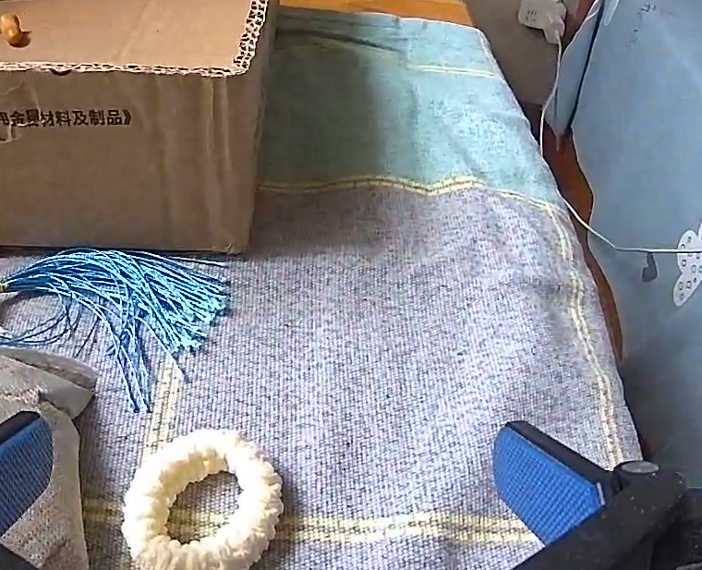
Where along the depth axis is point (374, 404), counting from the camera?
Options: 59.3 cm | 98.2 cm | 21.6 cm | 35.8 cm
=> 21.6 cm
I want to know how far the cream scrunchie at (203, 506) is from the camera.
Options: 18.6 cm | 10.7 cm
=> 18.6 cm
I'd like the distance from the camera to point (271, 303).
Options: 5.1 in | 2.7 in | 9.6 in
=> 9.6 in
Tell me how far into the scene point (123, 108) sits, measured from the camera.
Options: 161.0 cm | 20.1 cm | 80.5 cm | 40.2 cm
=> 20.1 cm
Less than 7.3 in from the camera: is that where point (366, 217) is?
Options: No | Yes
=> No
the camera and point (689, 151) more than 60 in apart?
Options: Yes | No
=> No
